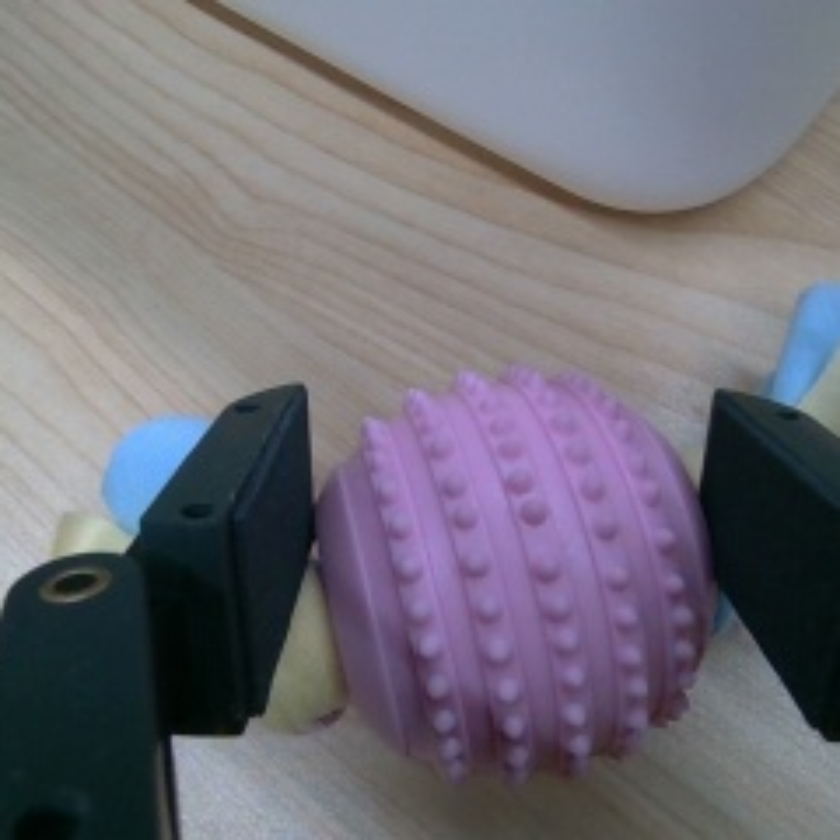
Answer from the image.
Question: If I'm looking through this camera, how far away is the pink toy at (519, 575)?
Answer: approx. 84 mm

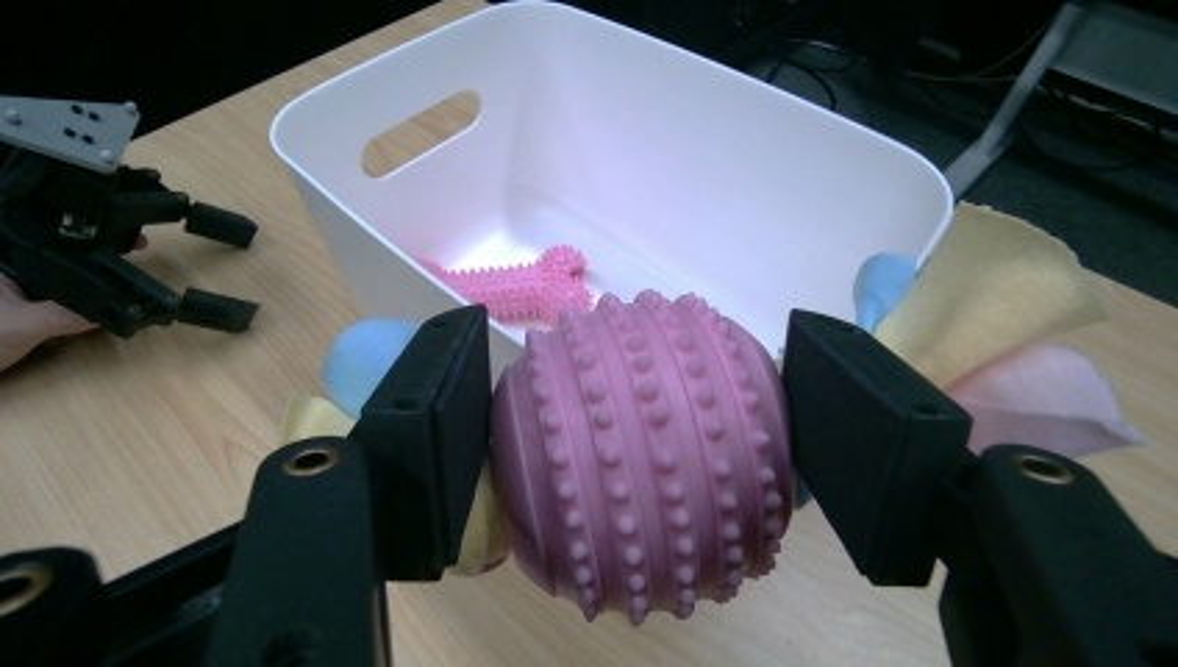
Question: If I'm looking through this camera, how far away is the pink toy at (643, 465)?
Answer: approx. 87 mm

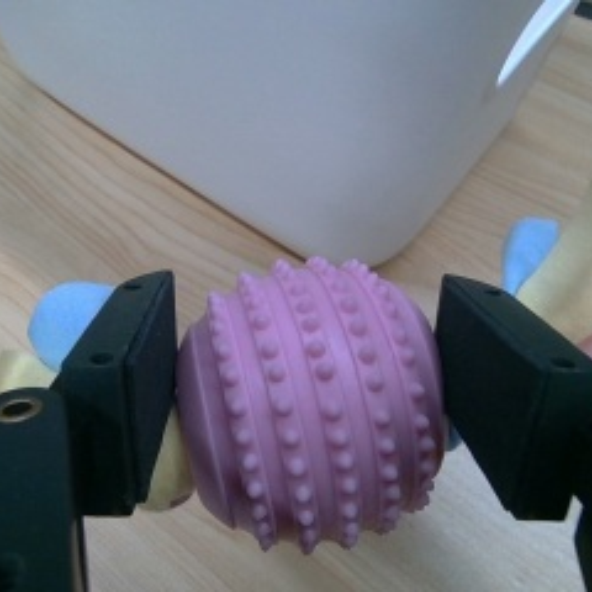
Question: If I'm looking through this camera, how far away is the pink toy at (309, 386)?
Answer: approx. 87 mm

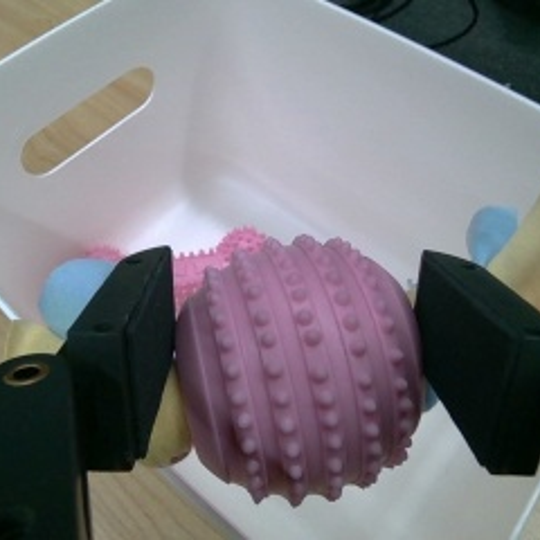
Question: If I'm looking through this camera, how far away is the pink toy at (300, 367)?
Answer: approx. 87 mm

